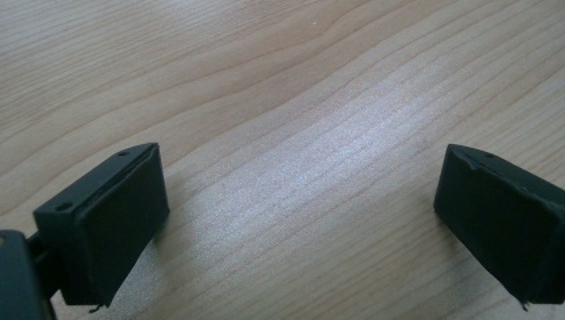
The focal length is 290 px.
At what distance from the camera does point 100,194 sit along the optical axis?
0.218 feet

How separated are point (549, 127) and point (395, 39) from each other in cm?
7.9

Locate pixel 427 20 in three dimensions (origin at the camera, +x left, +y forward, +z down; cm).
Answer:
(-7.5, 15.0, -7.3)

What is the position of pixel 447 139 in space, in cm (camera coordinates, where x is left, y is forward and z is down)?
(-7.1, 12.4, -0.9)

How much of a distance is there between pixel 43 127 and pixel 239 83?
0.287 feet

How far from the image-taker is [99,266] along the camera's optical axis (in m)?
0.064

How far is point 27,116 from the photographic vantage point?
0.127 meters

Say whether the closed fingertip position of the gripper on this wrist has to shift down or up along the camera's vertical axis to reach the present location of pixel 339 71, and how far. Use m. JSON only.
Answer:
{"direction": "up", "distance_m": 0.044}

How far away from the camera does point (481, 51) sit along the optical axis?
0.143m

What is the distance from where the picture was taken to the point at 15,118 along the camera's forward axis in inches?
5.01

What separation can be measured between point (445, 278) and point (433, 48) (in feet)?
0.350

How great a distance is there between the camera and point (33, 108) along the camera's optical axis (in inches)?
5.08

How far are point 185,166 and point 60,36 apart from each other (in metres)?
0.101

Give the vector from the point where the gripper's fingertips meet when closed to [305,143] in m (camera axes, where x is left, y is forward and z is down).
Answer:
(0.000, 0.012, -0.009)

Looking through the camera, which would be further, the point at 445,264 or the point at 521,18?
the point at 521,18

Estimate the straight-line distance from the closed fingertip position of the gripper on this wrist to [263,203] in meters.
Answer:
0.023

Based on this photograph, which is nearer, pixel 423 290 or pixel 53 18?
pixel 423 290

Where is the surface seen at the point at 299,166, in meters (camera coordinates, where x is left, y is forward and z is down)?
(-0.007, 0.120, 0.002)

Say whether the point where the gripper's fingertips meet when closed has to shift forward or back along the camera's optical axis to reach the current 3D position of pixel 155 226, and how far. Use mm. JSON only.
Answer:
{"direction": "back", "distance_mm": 24}

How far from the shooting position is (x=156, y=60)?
0.456 ft

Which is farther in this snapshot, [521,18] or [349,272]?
[521,18]

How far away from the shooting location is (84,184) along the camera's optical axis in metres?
0.069

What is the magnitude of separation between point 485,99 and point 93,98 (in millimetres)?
179

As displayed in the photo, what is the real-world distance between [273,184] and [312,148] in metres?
0.023

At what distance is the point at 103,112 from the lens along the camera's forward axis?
0.128 meters
